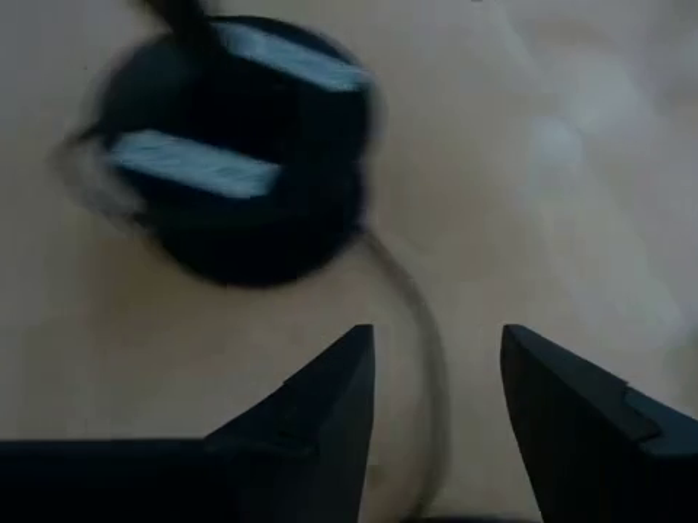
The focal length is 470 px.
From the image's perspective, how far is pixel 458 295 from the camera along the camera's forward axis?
141 millimetres

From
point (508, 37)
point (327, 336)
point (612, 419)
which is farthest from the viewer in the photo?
point (508, 37)

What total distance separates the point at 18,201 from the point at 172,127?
0.053m

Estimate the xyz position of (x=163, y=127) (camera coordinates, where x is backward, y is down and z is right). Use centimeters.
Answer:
(-12.1, -3.3, -4.5)

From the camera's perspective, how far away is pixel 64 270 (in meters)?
0.132

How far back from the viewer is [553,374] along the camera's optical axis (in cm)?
7.6

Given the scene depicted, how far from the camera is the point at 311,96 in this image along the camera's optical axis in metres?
0.123

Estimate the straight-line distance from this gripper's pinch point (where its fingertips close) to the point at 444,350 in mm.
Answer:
26

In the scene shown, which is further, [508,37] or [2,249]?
[508,37]

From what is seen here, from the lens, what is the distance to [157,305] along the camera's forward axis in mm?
130

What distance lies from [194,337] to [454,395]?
7.1cm

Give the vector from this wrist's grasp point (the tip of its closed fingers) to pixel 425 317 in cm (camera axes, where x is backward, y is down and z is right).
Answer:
(-2.9, -0.3, 0.1)

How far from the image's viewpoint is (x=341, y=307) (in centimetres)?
13.5

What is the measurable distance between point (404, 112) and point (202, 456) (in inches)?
6.12

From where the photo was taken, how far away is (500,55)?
0.633 ft

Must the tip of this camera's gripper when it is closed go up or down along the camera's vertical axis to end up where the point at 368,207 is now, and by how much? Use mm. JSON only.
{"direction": "up", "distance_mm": 36}

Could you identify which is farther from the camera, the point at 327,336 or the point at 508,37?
the point at 508,37

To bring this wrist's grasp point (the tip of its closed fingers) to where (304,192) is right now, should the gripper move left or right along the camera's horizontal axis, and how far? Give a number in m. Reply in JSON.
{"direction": "left", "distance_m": 0.031}

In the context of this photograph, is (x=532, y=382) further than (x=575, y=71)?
No

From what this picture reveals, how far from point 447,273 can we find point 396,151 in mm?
48

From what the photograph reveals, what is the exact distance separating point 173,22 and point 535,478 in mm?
115

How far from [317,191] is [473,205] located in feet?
0.213

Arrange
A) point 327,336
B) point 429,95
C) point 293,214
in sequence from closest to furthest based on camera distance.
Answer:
point 293,214 → point 327,336 → point 429,95

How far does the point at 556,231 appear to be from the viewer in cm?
15.6

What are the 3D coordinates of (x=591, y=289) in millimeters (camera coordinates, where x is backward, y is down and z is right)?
(-147, 9, 79)

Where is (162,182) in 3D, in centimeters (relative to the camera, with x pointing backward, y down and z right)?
(-11.0, -1.8, -4.1)

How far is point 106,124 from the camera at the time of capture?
0.120 m
